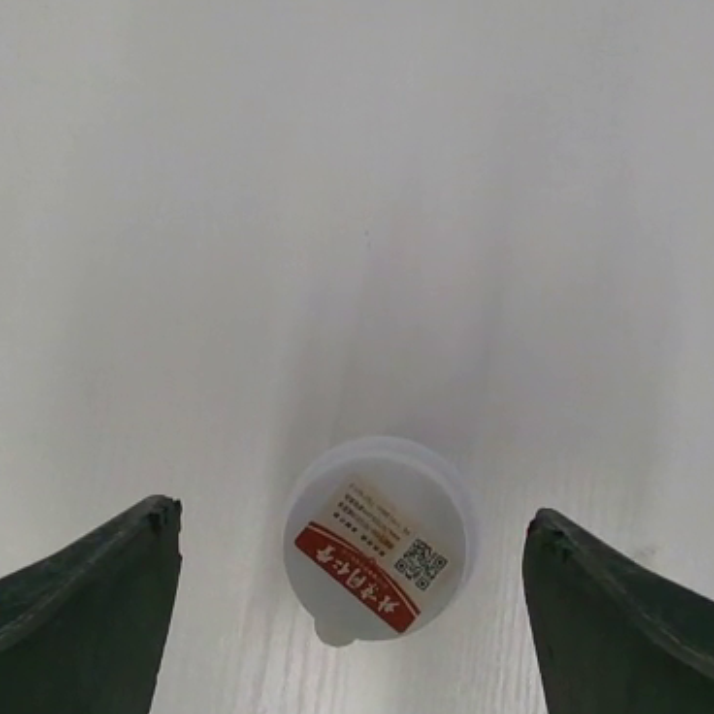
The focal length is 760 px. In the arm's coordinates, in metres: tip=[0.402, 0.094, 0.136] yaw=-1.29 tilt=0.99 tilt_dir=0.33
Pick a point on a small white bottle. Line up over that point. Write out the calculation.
Small white bottle: at (383, 530)
Going straight down, the gripper lands at: (351, 523)
Offset right in the picture ≈ 0.006 m
Offset up in the picture ≈ -0.002 m
Picture right, in the arm's axes = (cos(yaw), sin(yaw)) = (cos(-1.29), sin(-1.29)) = (0.277, -0.961)
Picture up, in the arm's axes = (-sin(yaw), cos(yaw)) = (0.961, 0.277)
Move = offset right * picture right + offset up * picture up = 0.006 * (0.277, -0.961) + (-0.002) * (0.961, 0.277) = (0.000, -0.006) m
Goal = tip + move = (0.402, 0.094) + (0.000, -0.006) = (0.402, 0.088) m
Distance to move = sqrt(0.000^2 + (-0.006)^2) = 0.006 m
Lined up already (within 0.02 m)? 0.006 < 0.02, so yes
